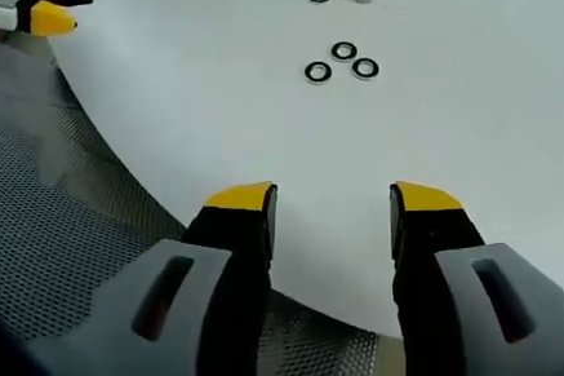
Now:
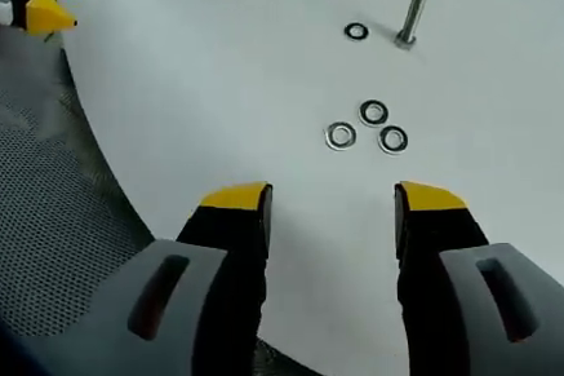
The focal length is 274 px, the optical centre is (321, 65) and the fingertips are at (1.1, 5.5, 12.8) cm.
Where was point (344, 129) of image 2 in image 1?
[319, 67]
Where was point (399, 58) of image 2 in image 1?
[361, 11]
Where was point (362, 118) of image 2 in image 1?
[334, 56]
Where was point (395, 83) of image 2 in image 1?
[359, 27]
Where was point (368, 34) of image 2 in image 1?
out of view
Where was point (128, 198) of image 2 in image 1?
[138, 180]
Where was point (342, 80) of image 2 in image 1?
[312, 32]
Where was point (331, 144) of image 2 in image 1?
[309, 80]
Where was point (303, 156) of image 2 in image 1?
[289, 109]
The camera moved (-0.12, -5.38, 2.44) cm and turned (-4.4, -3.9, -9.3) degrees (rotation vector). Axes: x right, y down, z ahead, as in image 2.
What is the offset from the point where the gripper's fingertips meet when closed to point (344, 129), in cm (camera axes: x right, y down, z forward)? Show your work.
Match in image 1: (319, 67)
Lens distortion: small
Without the rotation = (319, 67) rotated by (4.4, 3.9, 9.3) degrees = (339, 47)
Shift in y = 47 − 129 = -82 px
Pixels from centre = 47 − 65 = -18 px
Depth = (focal length × move down − pixels from centre × move ahead) / shift = (274 × (-5.38) − (-18) × 2.44) / (-82) = (-1474.12 − (-43.92)) / (-82) = -1430.2 / (-82) = 17.4 cm
Right of the camera = (x − centre x) × depth / focal length = (344 − 321) × 17.4 / 274 = 1.5 cm
Down from the camera = (y − centre y) × depth / focal length = (129 − 65) × 17.4 / 274 = 4.1 cm
Offset = (right, down, depth) − fingertips = (1.5, 4.1, 17.4) − (1.1, 5.5, 12.8) = (0.4, -1.4, 4.6) cm
Between the fingers? no
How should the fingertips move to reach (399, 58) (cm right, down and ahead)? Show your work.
Match in image 1: (361, 11)
Lens distortion: small
Without the rotation = (361, 11) rotated by (4.4, 3.9, 9.3) degrees = (391, -3)
Shift in y = -3 − 58 = -61 px
Pixels from centre = -3 − 65 = -68 px
Depth = (focal length × move down − pixels from centre × move ahead) / shift = (274 × (-5.38) − (-68) × 2.44) / (-61) = (-1474.12 − (-165.92)) / (-61) = -1308.2 / (-61) = 21.4 cm
Right of the camera = (x − centre x) × depth / focal length = (399 − 321) × 21.4 / 274 = 6.1 cm
Down from the camera = (y − centre y) × depth / focal length = (58 − 65) × 21.4 / 274 = -0.5 cm
Offset = (right, down, depth) − fingertips = (6.1, -0.5, 21.4) − (1.1, 5.5, 12.8) = (5.0, -6.0, 8.6) cm
Between the fingers? no
